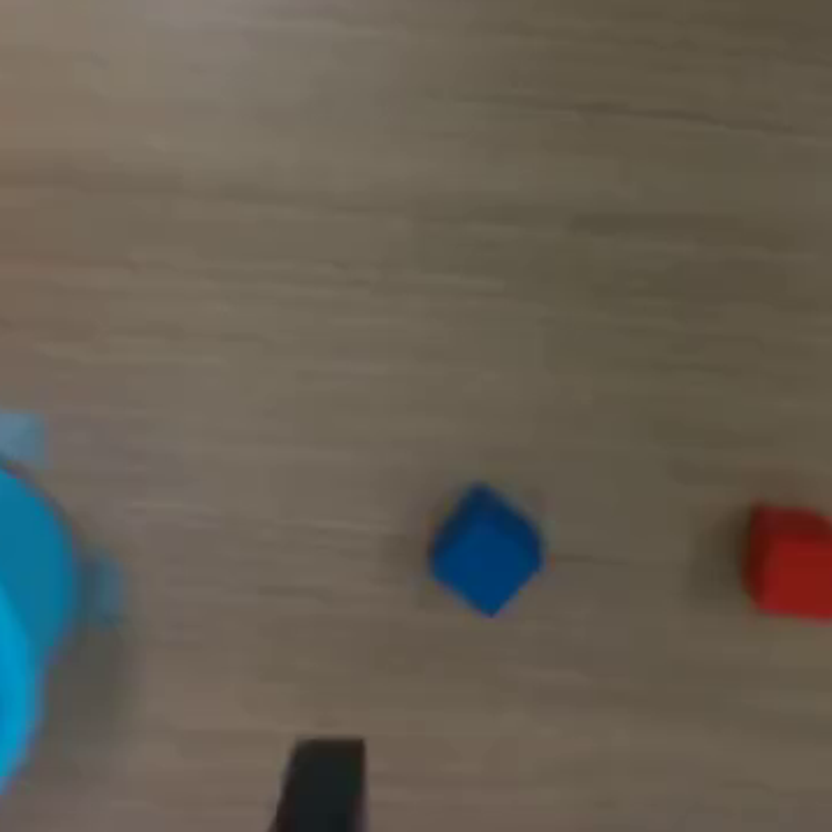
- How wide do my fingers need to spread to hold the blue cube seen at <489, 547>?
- ~0.031 m.
